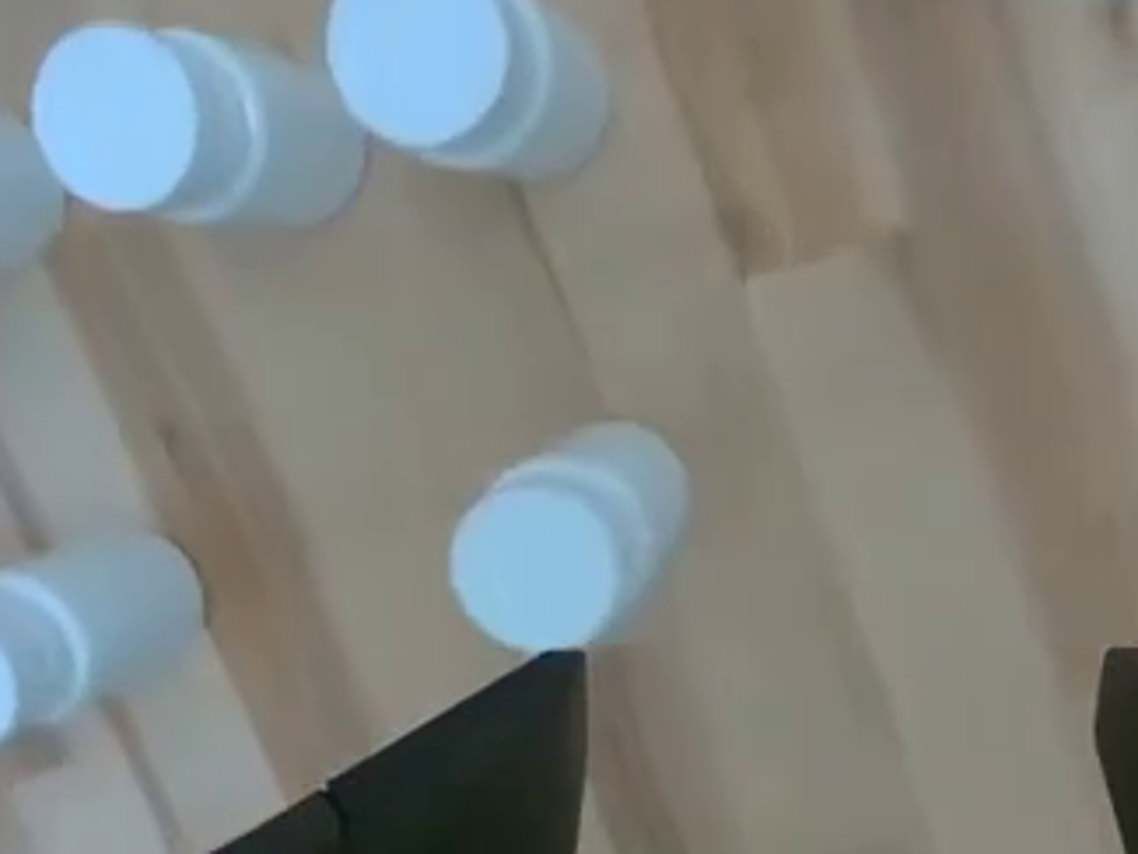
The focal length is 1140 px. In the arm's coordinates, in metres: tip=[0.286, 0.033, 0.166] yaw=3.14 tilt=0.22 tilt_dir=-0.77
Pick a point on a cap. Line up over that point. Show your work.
Cap: at (421, 36)
Spot straight below the gripper: (902, 427)
Error right in the picture: about -0.088 m
Error up in the picture: about 0.081 m
Picture right, in the arm's axes = (cos(yaw), sin(yaw)) = (cos(3.14), sin(3.14)) = (-1.000, 0.002)
Picture up, in the arm's axes = (-sin(yaw), cos(yaw)) = (-0.002, -1.000)
Move = error right * picture right + error up * picture up = -0.088 * (-1.000, 0.002) + 0.081 * (-0.002, -1.000) = (0.088, -0.081) m
Goal = tip + move = (0.286, 0.033) + (0.088, -0.081) = (0.374, -0.048) m
Length of the move = sqrt(0.088^2 + (-0.081)^2) = 0.120 m
Lined up before the move (within 0.02 m)? 0.120 >= 0.02, so no
